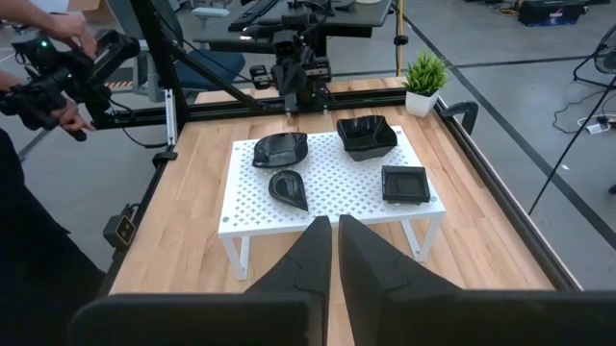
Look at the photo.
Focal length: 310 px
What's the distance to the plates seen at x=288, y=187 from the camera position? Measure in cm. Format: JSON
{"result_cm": 45.4}
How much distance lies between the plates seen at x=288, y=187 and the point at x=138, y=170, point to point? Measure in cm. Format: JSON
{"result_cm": 191.6}
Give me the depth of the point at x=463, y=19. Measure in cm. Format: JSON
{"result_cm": 399.5}
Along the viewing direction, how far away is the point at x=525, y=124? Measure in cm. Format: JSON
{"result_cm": 223.9}
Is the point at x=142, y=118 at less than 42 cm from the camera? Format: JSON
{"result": false}
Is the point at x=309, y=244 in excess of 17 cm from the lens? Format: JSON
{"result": false}
